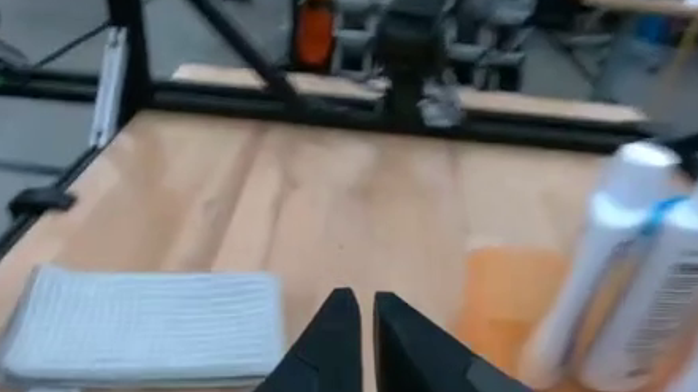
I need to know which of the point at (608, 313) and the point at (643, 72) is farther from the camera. point at (643, 72)
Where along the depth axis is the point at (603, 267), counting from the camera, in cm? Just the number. 30.5
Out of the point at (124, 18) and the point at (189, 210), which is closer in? point at (189, 210)
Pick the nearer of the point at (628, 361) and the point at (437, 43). point at (628, 361)
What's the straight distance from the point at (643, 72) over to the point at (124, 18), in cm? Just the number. 367.0
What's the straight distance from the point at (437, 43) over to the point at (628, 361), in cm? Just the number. 42.0
